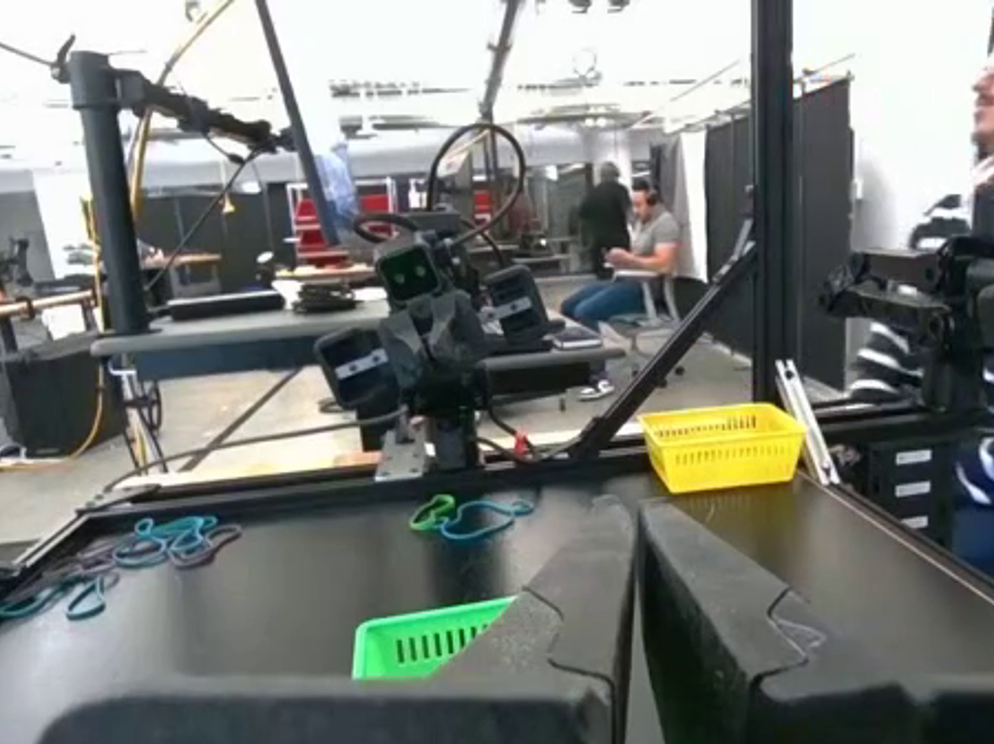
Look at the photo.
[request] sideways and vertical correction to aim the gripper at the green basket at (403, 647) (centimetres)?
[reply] left: 10.5, then down: 21.2
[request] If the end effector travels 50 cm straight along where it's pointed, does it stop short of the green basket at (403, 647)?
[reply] No.
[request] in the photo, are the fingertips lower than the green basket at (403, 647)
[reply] No.
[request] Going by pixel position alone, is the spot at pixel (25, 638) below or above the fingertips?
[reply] Below.
